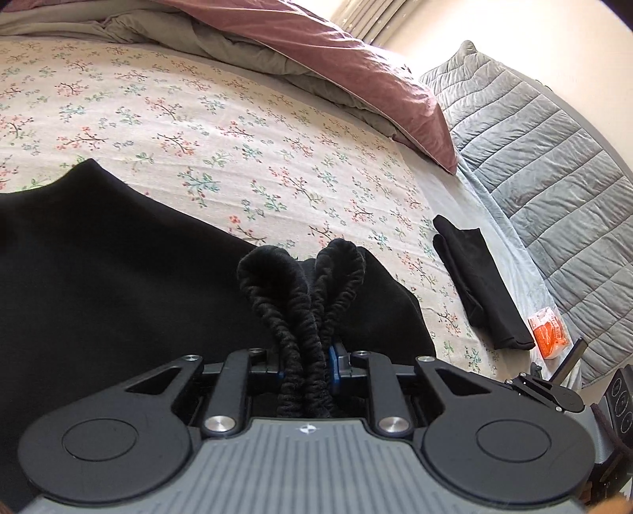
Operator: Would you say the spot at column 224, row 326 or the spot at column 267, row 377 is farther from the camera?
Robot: The spot at column 224, row 326, it's more distant.
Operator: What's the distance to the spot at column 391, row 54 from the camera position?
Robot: 108.3 centimeters.
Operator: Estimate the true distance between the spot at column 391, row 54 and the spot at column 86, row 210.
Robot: Just about 145.3 centimeters.
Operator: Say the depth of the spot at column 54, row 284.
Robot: 14.5 centimeters from the camera.
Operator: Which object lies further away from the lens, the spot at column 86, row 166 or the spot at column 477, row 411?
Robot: The spot at column 86, row 166 is deeper.
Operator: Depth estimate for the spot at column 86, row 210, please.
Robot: 17.5 centimeters from the camera.
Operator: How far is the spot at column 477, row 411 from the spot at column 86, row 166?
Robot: That's roughly 27.4 centimeters.
